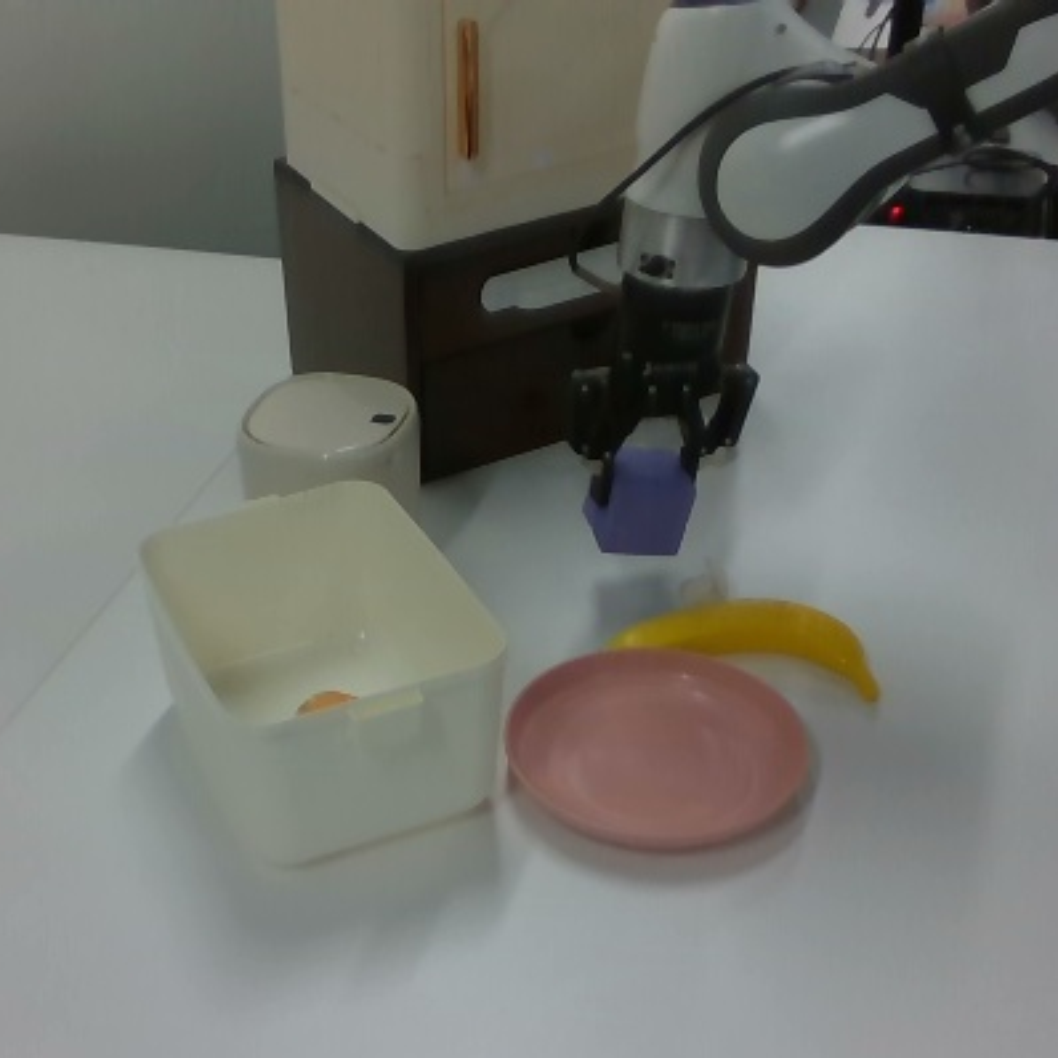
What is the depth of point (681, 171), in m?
1.045
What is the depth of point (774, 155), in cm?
92.1
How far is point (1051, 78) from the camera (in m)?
0.855
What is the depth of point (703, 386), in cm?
115.6
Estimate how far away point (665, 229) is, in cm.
106.4
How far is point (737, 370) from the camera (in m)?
1.162
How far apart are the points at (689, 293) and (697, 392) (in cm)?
7.3
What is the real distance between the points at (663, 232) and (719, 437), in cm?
18.2
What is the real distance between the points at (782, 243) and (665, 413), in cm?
22.9
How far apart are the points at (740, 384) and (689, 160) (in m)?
0.186
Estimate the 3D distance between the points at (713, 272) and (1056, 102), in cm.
25.1
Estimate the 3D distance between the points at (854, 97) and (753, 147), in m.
0.060
